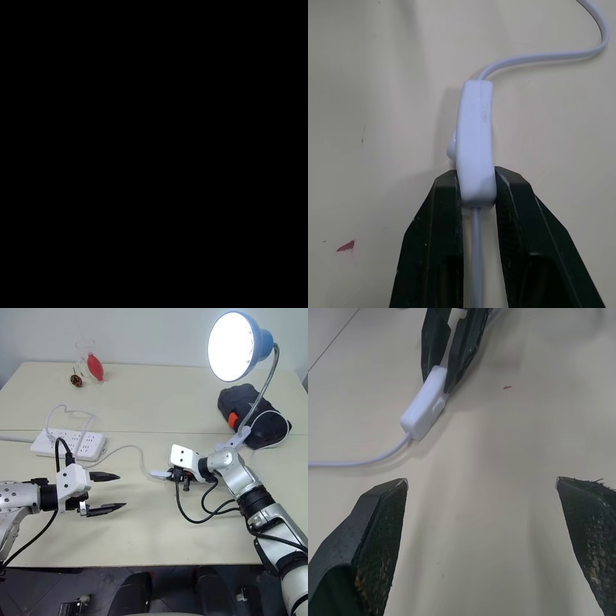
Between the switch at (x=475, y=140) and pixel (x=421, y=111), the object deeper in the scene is pixel (x=421, y=111).
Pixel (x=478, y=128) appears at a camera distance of 94 mm.
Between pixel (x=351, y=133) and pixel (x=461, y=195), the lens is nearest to pixel (x=461, y=195).
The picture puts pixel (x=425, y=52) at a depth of 153 mm.
